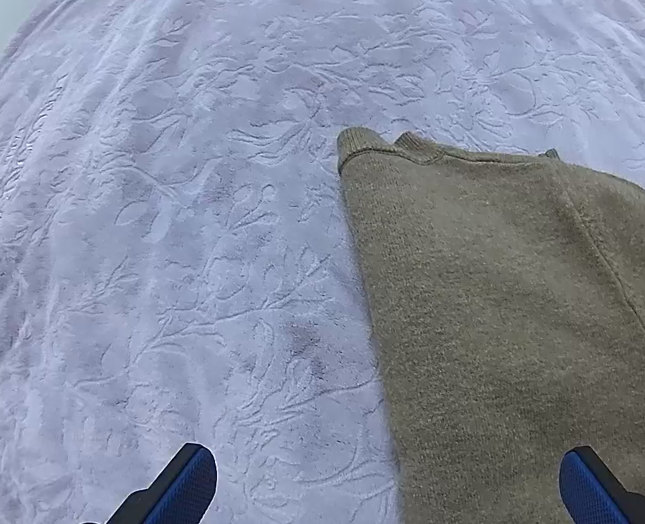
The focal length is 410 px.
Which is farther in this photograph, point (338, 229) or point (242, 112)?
point (242, 112)

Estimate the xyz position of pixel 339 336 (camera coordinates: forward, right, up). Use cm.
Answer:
(27.5, 1.1, -5.0)

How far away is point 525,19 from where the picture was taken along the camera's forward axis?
1.235 feet

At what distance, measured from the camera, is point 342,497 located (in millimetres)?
234

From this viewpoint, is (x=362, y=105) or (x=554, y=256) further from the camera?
(x=362, y=105)

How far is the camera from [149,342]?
301 millimetres

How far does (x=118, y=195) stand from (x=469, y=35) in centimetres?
37.9

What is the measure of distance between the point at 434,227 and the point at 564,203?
4.01 inches

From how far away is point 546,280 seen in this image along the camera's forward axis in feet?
0.842

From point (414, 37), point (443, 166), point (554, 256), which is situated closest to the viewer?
point (554, 256)

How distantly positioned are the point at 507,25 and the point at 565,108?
0.134 meters

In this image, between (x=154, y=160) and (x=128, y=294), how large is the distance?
12.8cm

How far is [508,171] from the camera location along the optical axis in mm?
301

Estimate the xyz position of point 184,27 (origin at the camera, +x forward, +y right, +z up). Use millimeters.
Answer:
(443, -181, 300)

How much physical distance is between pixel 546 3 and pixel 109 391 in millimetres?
623

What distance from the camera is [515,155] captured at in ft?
0.994

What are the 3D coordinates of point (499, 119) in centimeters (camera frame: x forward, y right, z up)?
(32.4, 14.8, 13.0)

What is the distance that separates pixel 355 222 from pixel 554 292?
5.91 inches

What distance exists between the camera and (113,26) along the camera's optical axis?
1.647 feet

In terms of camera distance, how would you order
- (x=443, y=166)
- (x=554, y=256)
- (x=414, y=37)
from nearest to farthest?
1. (x=554, y=256)
2. (x=443, y=166)
3. (x=414, y=37)

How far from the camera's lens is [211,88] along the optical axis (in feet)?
1.267

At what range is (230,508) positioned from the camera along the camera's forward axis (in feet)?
0.799

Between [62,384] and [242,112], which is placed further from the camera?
[242,112]
